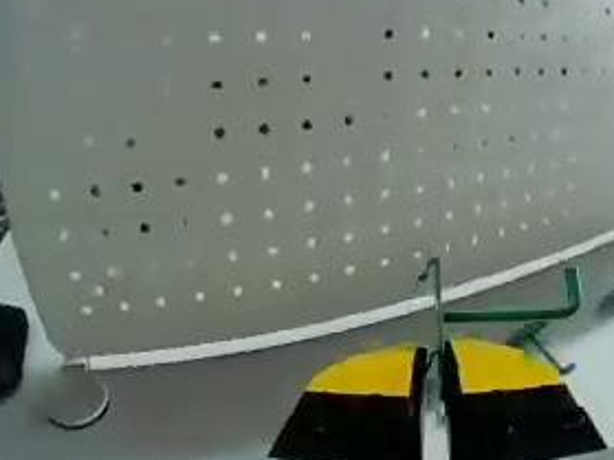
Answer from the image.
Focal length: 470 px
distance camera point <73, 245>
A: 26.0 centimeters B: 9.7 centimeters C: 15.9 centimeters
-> A
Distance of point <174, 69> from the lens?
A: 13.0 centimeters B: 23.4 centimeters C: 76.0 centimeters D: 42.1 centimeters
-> B
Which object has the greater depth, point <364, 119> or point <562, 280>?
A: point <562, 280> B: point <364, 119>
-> A
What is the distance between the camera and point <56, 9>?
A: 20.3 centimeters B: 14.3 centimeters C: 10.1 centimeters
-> A
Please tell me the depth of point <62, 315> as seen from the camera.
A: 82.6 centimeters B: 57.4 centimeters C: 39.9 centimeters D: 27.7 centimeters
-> D
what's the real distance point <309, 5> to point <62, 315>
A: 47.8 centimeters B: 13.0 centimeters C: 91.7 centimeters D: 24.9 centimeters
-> D
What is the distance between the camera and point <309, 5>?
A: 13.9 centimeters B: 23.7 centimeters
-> B
